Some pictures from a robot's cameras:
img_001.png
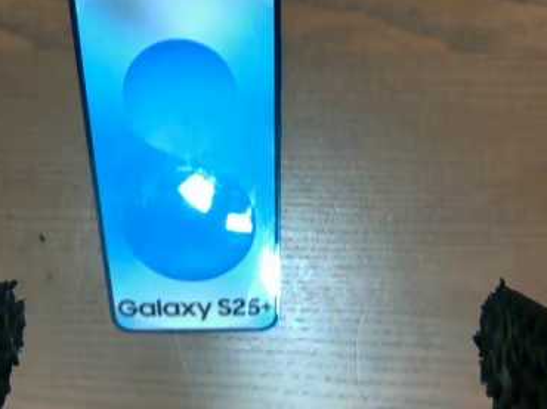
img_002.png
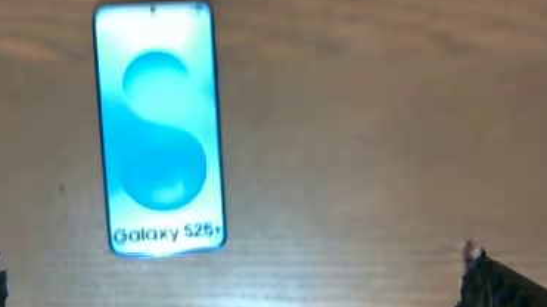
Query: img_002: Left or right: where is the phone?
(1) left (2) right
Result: (1) left
